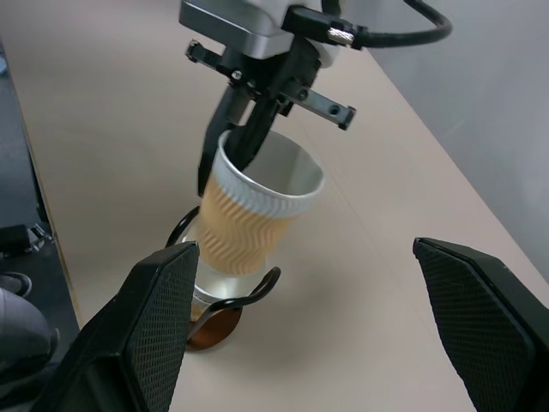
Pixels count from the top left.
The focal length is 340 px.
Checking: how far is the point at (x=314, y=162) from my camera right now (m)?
0.240 metres

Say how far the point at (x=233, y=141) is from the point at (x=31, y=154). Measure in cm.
28.5 centimetres

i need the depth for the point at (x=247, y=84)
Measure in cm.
20.0 centimetres

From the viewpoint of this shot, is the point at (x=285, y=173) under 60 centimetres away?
Yes

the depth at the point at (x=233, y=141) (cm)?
21.4 centimetres

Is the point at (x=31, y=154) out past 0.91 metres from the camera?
No

